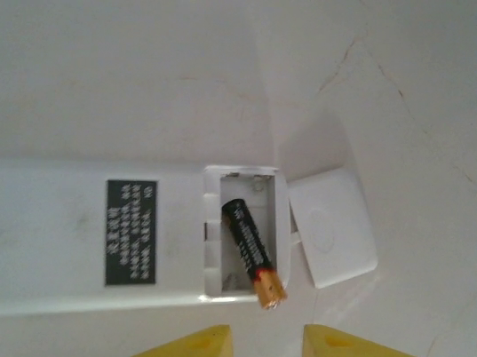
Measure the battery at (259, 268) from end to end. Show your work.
True size ≈ 4.3 cm
Edge pixels: (230, 201), (276, 305)
Size in pixels = sqrt((276 - 230)^2 + (305 - 201)^2) = 114 px
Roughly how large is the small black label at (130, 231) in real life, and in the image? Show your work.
True size ≈ 3.6 cm
Edge pixels: (130, 283), (131, 181)
Size in pixels = sqrt((131 - 130)^2 + (283 - 181)^2) = 102 px
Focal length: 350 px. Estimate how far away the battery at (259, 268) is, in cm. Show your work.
Depth = focal length * true size / size in pixels = 350 * 4.3 / 114 = 13.2 cm
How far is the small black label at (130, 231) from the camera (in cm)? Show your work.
Depth = focal length * true size / size in pixels = 350 * 3.6 / 102 = 12.4 cm
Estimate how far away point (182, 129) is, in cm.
14.8
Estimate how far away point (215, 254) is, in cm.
13.1
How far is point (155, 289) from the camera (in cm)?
12.3
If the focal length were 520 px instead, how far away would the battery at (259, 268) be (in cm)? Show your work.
Depth = focal length * true size / size in pixels = 520 * 4.3 / 114 = 19.6 cm
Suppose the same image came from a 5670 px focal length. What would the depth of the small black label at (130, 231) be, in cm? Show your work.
Depth = focal length * true size / size in pixels = 5670 * 3.6 / 102 = 200.1 cm
